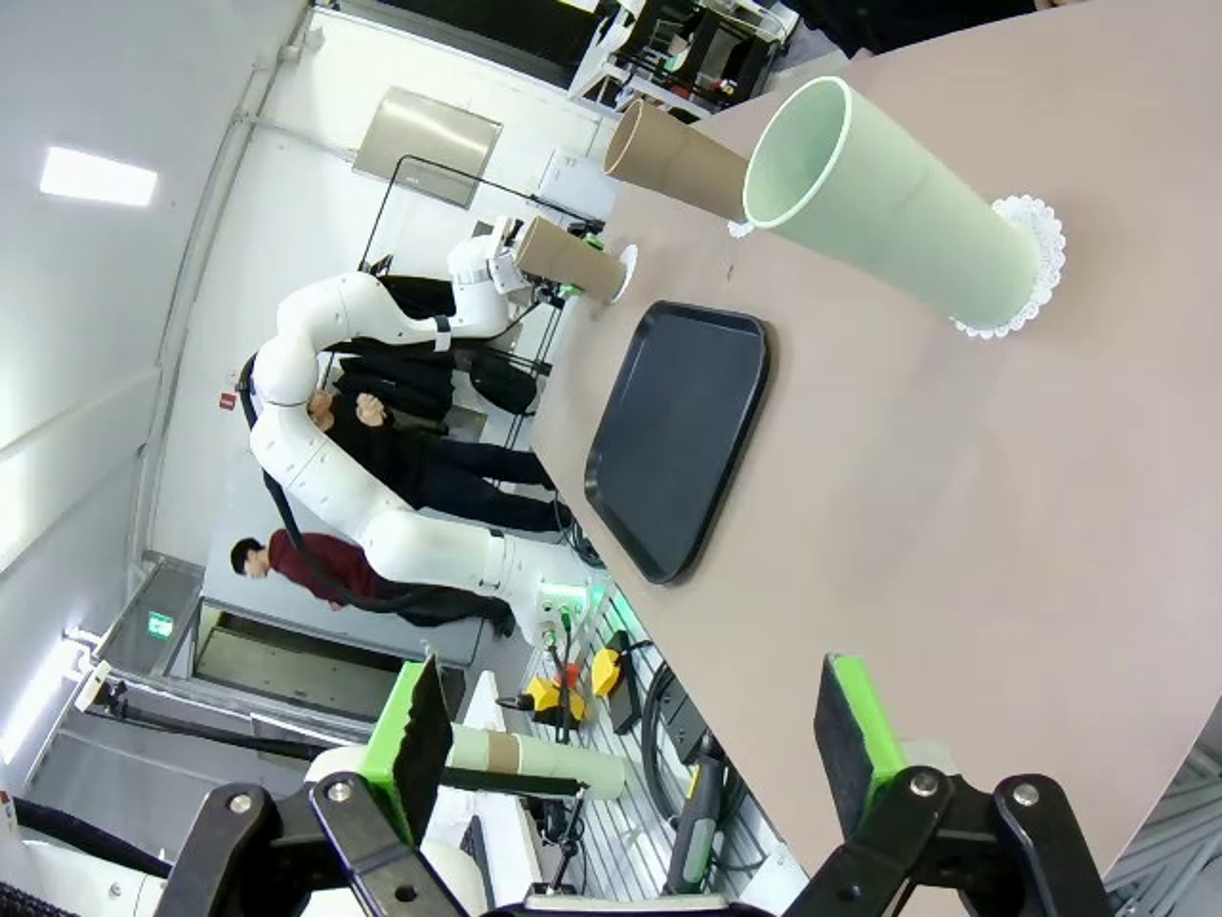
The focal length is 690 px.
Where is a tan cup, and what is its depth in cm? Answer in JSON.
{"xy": [655, 153], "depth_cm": 61.4}
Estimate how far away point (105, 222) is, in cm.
230.6
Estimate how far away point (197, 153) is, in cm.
300.0
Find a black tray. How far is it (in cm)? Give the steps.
Position in the image: (694, 373)
Opposite edges: (627, 551), (718, 312)
Size in pixels = √((718 - 627)² + (551 - 312)²) = 256 px
Physical size ≈ 26.3 cm
Depth = focal length × physical size / size in pixels = 690 × 26.3 / 256 = 70.9 cm
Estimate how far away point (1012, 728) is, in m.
0.282
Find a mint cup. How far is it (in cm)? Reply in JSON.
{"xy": [842, 182], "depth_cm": 27.6}
